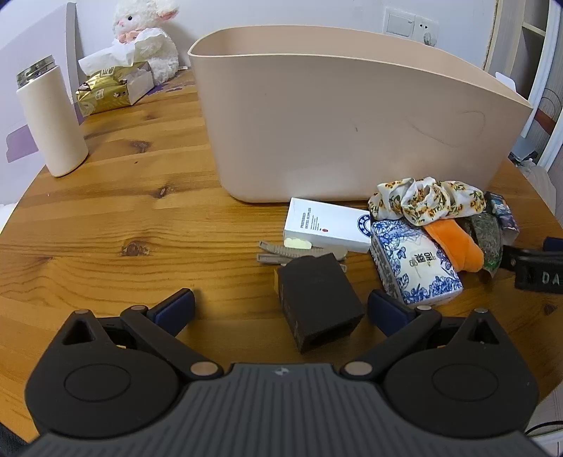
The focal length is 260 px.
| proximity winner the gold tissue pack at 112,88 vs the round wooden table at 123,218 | the round wooden table |
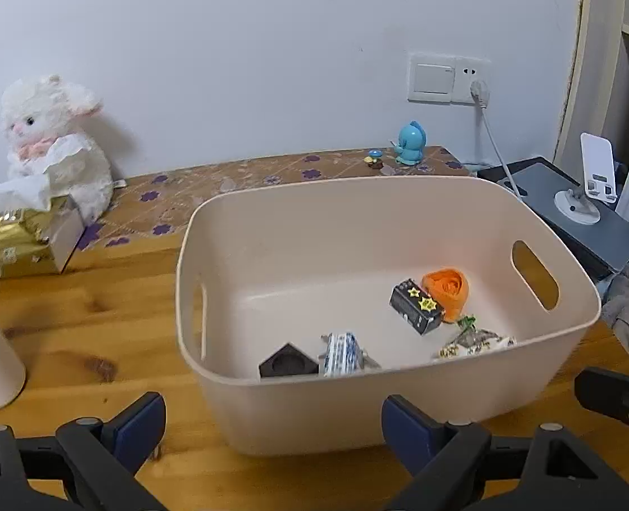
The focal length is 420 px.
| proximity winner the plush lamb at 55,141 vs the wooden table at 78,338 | the wooden table |
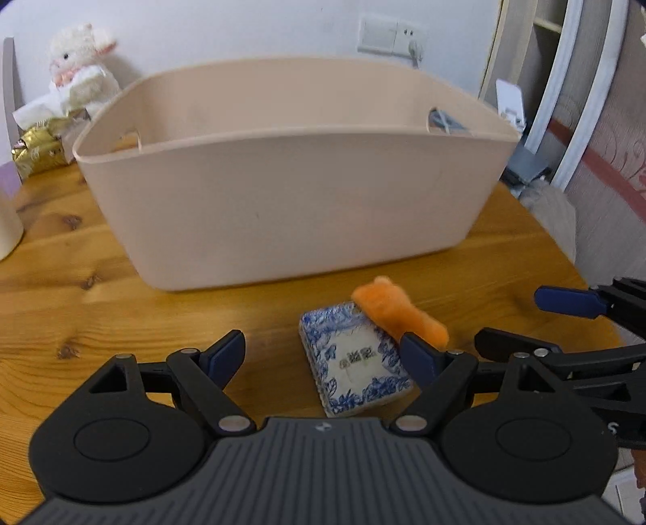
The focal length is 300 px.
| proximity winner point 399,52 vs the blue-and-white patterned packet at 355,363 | the blue-and-white patterned packet at 355,363 |
